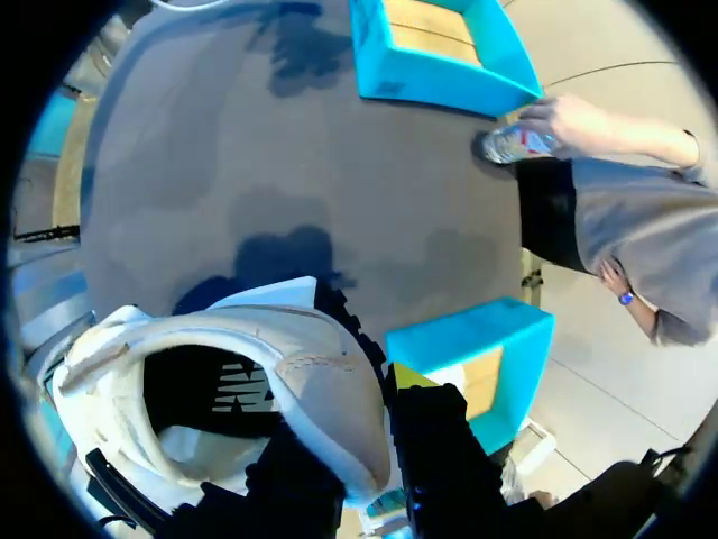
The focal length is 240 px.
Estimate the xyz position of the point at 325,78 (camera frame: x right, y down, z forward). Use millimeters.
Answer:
(-81, -326, 281)

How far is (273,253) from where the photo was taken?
1.073 ft

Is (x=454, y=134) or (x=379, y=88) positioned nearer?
(x=379, y=88)

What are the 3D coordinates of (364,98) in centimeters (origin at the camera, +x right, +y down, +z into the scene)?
(-1.8, -29.2, 30.7)

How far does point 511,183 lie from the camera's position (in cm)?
42.1

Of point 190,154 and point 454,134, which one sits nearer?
point 190,154

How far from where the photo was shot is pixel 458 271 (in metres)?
0.424

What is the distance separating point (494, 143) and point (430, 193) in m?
0.171

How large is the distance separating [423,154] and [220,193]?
332 mm

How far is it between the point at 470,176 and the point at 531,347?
1.232ft

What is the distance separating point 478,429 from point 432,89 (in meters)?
0.775

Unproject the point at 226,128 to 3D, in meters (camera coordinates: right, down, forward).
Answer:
(-0.232, -0.229, 0.259)

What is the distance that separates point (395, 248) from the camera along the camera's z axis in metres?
0.379

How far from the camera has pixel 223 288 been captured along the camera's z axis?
0.314m

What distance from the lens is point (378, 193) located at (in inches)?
13.85

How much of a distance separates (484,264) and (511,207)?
14.5 centimetres

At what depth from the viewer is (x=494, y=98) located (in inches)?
11.23

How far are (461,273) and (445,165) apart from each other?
202 millimetres

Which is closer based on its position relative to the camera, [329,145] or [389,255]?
[329,145]

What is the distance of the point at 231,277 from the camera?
0.316 meters

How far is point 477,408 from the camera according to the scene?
54.3cm
